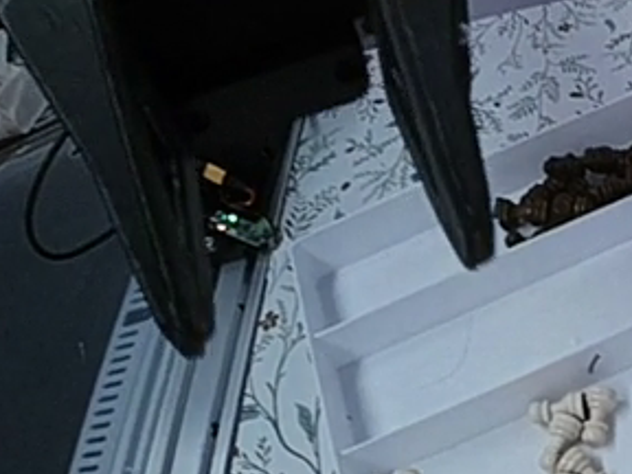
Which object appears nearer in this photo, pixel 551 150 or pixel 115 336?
pixel 551 150

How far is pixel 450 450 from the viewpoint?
0.356 m

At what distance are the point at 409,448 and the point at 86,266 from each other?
0.383 metres

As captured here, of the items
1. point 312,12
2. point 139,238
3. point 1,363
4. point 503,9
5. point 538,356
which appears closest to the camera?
point 139,238

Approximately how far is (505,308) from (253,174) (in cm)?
24.2

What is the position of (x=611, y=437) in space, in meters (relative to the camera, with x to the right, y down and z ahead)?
(0.137, 0.094, 0.322)

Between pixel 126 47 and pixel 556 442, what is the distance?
0.269 m

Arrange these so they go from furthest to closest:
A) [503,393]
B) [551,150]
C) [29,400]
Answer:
[29,400] → [551,150] → [503,393]

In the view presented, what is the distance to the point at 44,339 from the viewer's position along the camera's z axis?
0.589 meters

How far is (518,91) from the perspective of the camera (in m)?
0.548

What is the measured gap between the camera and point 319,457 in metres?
0.393

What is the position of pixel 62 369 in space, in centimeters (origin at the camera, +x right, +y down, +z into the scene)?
(-19.7, 9.7, 55.0)

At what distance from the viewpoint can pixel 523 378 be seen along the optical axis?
1.103 ft

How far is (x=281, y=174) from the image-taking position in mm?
598

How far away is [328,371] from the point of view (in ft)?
1.344

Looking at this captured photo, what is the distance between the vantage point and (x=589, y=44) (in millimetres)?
556

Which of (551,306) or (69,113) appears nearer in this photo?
(69,113)

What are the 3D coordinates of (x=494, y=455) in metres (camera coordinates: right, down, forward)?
(0.086, 0.106, 0.344)

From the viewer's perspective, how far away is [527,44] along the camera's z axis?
0.590m

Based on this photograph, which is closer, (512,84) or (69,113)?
(69,113)

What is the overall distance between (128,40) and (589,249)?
319 mm

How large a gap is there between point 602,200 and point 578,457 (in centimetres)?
16.7

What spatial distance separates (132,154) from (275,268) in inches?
15.49
